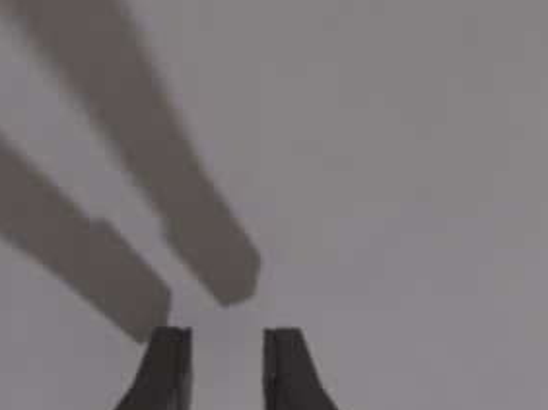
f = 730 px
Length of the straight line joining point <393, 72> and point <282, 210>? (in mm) 36 mm
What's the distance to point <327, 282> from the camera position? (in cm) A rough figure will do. 17 cm
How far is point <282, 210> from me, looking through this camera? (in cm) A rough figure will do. 15 cm
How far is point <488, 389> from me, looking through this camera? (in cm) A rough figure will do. 21 cm
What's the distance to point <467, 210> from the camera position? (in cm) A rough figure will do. 17 cm
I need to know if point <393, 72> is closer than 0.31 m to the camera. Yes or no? Yes
